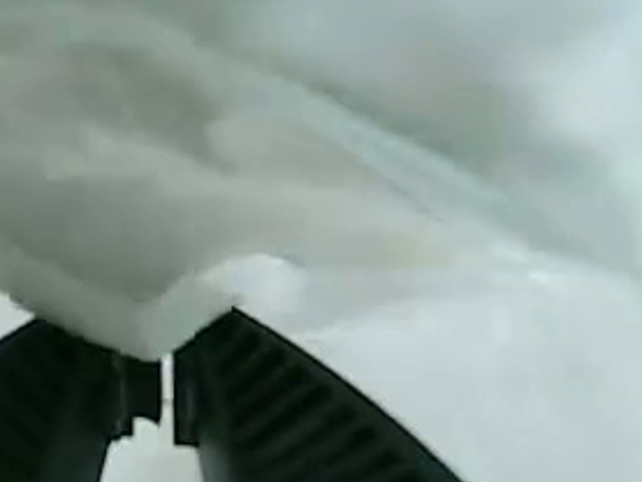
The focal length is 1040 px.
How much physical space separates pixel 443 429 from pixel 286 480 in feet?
0.247

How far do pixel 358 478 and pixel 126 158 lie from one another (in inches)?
2.25

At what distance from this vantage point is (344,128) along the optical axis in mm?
144

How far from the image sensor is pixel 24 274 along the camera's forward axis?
137 millimetres

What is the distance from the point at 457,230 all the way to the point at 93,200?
53 mm

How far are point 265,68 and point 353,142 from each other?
17 millimetres

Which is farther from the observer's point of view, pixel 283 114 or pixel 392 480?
pixel 283 114

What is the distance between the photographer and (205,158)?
0.455 feet

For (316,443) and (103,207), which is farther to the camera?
(103,207)

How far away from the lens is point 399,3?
139 mm

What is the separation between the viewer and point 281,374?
0.370 ft

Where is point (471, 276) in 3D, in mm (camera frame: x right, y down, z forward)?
(22, 5, 159)

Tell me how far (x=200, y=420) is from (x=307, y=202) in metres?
0.041

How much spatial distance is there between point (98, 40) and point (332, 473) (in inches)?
2.51

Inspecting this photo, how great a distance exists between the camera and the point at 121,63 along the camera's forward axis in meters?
0.132

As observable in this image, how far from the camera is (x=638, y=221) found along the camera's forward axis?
166mm

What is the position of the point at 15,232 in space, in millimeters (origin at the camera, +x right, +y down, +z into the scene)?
(-40, -1, 136)

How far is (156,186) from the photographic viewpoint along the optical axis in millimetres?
138

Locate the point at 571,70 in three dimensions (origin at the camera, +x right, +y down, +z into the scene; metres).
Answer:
(0.035, -0.024, 0.150)

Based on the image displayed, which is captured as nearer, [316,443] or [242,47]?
[316,443]

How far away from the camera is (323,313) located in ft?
0.504
